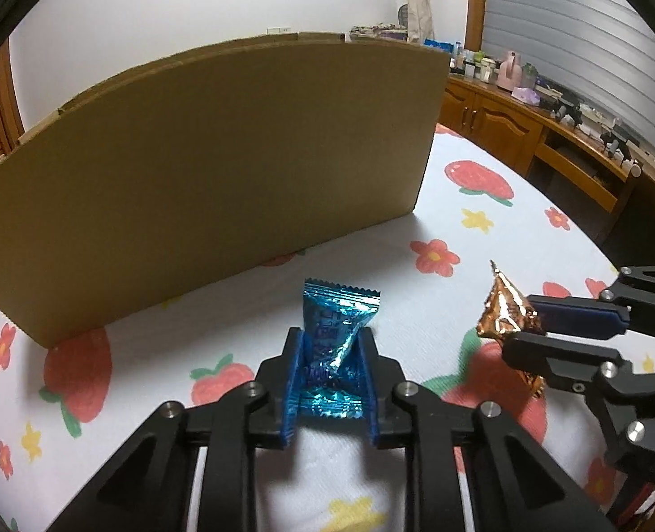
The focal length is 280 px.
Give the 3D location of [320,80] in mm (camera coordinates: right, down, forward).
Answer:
(-3, -76, 94)

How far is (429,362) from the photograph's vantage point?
12.7 cm

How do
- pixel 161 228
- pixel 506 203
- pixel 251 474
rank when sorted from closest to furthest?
pixel 251 474 < pixel 161 228 < pixel 506 203

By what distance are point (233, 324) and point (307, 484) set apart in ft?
0.293

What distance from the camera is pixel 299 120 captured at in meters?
0.106

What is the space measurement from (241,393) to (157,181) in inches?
3.45

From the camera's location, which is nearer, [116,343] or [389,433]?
[389,433]

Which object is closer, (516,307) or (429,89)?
(516,307)

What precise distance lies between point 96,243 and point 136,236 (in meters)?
0.023

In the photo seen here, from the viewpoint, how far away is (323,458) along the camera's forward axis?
0.320 feet

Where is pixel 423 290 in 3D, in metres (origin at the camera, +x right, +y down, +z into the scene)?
(0.057, 0.015, 0.156)

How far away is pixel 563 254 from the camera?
0.178m

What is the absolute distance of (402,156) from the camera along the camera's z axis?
150 millimetres

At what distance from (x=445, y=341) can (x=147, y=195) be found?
6.33 inches

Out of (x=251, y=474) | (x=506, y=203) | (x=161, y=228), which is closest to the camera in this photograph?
(x=251, y=474)

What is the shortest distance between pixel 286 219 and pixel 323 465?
124mm

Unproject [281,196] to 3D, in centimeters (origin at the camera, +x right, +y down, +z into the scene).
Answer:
(-2.3, -3.4, 13.3)

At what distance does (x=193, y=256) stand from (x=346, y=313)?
0.084 m

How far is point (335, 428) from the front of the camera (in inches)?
4.20

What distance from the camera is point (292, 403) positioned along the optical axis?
0.271ft

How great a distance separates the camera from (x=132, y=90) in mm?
62

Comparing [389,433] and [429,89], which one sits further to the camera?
[429,89]

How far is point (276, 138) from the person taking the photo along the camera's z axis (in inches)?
4.23
